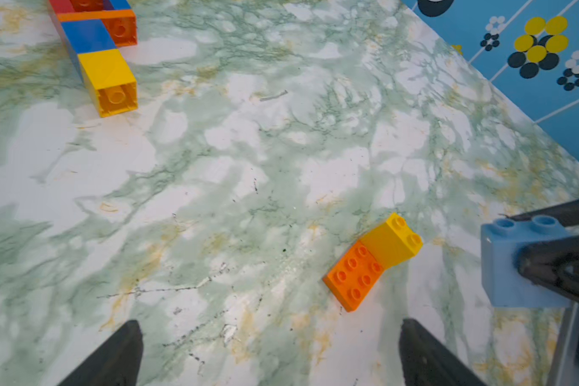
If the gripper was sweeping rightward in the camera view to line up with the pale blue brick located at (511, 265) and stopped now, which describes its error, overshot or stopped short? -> stopped short
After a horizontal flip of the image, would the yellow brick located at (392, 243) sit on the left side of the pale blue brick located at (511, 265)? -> no
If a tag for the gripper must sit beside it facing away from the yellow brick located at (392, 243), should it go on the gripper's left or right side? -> left
